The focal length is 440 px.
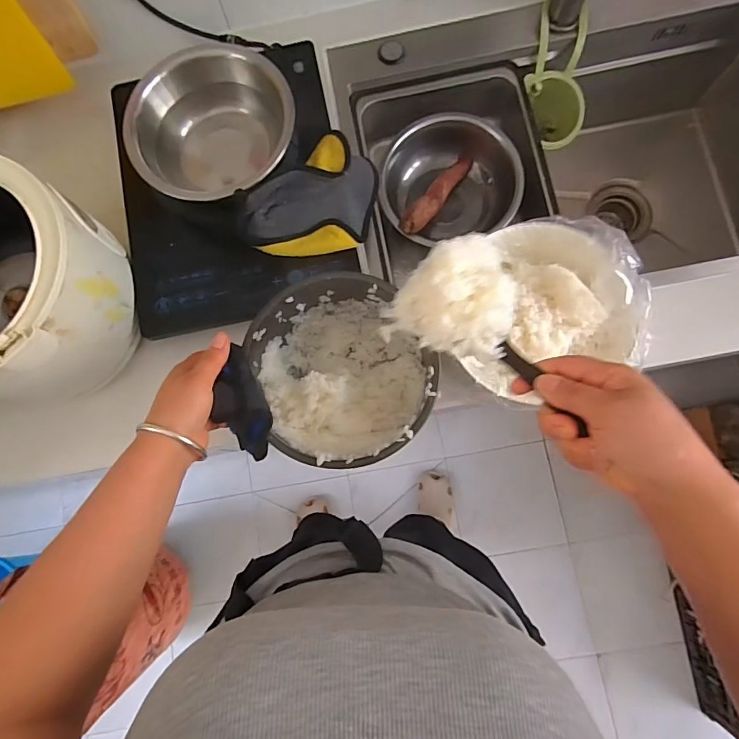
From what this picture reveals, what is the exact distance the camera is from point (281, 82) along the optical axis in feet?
1.70

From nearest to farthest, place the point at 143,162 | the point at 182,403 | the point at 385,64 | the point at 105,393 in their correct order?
the point at 182,403, the point at 143,162, the point at 105,393, the point at 385,64

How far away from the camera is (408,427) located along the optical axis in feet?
1.46

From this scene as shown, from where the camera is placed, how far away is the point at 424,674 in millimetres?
228

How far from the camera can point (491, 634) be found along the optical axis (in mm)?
254

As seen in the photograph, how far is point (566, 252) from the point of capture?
0.53 meters

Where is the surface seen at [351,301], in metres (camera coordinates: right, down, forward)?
(-0.023, -0.082, 0.540)

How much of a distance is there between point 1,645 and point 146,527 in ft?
0.36

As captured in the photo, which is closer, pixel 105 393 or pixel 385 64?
pixel 105 393

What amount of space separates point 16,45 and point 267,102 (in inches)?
12.51

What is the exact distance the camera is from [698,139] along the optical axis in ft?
2.66

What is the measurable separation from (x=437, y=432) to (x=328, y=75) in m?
1.02

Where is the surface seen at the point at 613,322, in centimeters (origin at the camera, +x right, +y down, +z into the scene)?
(26.3, -5.0, 49.2)

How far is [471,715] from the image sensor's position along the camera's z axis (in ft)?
0.69

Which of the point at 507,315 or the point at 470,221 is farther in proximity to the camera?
the point at 470,221

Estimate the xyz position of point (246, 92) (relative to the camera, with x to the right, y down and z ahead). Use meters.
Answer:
(-0.144, -0.321, 0.525)

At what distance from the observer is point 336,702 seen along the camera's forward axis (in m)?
0.21

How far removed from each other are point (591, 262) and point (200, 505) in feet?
3.99

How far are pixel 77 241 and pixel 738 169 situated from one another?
0.99 meters

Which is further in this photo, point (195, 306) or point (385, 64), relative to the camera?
point (385, 64)

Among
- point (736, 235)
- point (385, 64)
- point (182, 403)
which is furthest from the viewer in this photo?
point (736, 235)

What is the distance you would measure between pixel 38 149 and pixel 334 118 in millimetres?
457

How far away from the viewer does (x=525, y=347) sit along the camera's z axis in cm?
48.7
